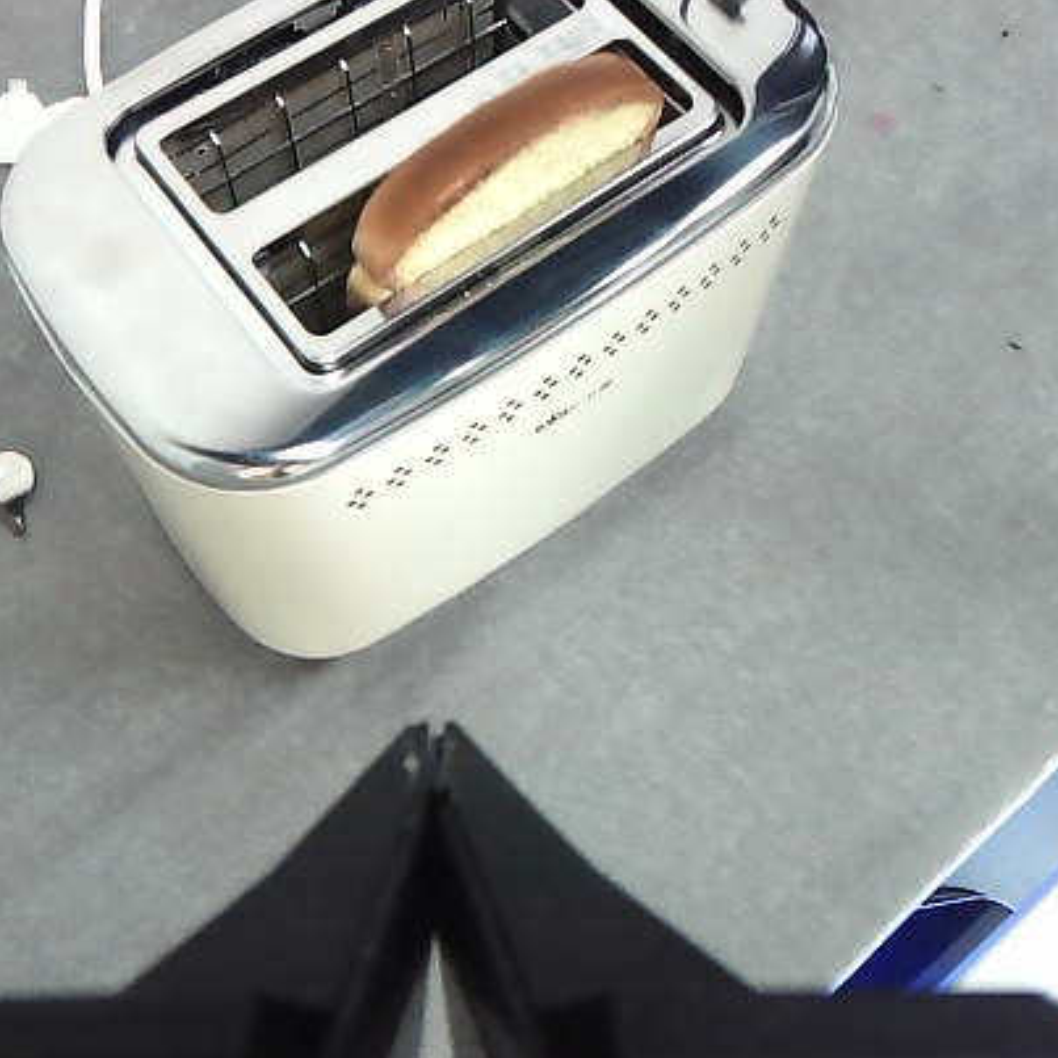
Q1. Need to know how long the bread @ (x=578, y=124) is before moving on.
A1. I'd guess 101 millimeters.

